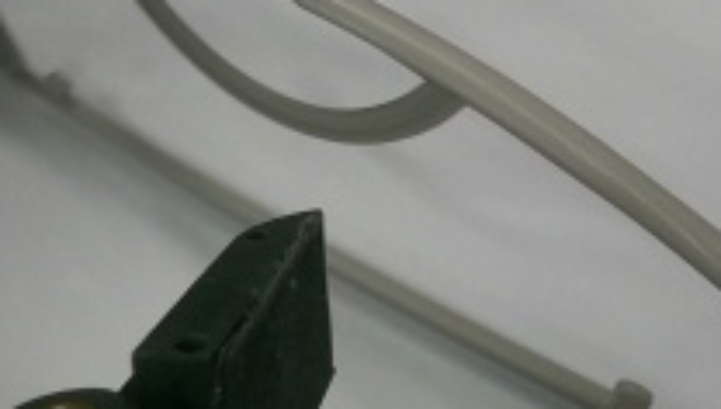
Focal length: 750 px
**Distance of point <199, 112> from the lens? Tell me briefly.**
30.0 centimeters or so.

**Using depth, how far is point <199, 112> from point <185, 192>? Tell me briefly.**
Somewhere around 4.0 centimeters.

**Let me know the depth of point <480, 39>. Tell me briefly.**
Roughly 30.7 centimeters from the viewpoint.

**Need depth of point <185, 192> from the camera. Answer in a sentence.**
I'd say 27.4 centimeters.

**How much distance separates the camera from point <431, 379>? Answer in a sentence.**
Its depth is about 21.2 centimeters.

